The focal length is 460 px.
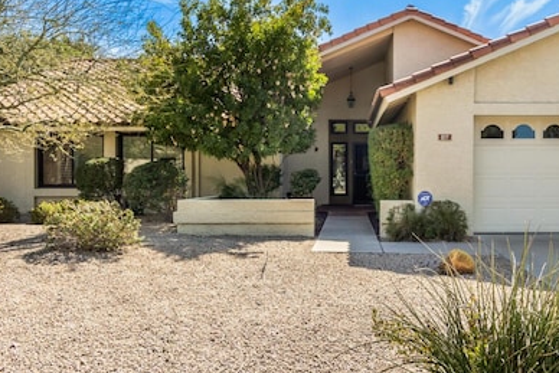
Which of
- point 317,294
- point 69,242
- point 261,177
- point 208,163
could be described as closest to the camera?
point 317,294

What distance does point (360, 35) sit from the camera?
1403 centimetres

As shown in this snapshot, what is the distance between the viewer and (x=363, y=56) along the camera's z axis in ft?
52.4

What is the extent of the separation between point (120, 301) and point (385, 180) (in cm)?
721

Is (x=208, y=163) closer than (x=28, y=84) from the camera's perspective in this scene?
No

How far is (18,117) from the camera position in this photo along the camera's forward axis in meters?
12.8

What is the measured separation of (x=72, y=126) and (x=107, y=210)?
3890 mm

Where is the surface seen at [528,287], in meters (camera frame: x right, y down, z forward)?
(1.67, 0.68, 2.92)

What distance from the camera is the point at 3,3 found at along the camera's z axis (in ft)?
26.5

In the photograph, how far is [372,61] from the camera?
17128 mm

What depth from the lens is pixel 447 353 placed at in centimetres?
294

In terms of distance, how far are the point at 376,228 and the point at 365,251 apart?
10.2 feet

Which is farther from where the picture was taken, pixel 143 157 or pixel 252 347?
pixel 143 157

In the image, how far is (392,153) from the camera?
11.3 m

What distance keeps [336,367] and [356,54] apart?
12901 mm

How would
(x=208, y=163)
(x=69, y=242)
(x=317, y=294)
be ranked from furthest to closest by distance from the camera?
(x=208, y=163)
(x=69, y=242)
(x=317, y=294)

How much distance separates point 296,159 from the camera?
1715 centimetres

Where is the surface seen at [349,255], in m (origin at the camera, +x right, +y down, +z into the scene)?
(1.34, 1.29, 8.65)

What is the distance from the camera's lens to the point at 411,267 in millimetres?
7582

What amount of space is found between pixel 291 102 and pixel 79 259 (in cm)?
593

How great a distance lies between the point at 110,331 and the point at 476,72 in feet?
29.2

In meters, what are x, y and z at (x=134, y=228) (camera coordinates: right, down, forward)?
(-2.64, 0.77, 9.22)
